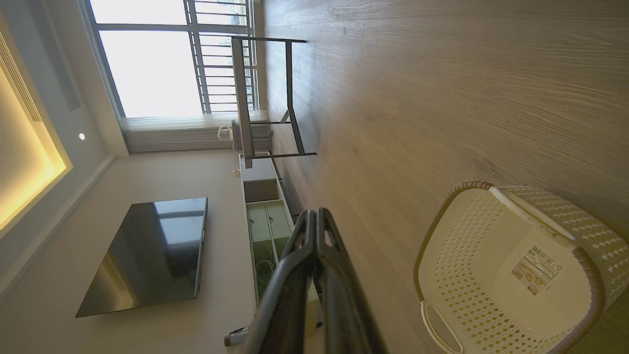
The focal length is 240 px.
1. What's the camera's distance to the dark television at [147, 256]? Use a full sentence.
From the viewpoint of this photo, the dark television at [147, 256] is 1.745 m away.
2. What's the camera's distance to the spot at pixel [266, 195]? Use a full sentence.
From the viewpoint of this photo, the spot at pixel [266, 195] is 2.384 m away.
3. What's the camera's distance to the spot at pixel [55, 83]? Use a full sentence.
From the viewpoint of this photo, the spot at pixel [55, 83] is 2.379 m away.
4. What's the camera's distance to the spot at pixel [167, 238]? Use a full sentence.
From the viewpoint of this photo, the spot at pixel [167, 238] is 1.909 m away.
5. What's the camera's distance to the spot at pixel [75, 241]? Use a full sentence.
From the viewpoint of this photo, the spot at pixel [75, 241] is 1.946 m away.
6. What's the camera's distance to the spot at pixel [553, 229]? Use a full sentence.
From the viewpoint of this photo, the spot at pixel [553, 229] is 0.268 m away.
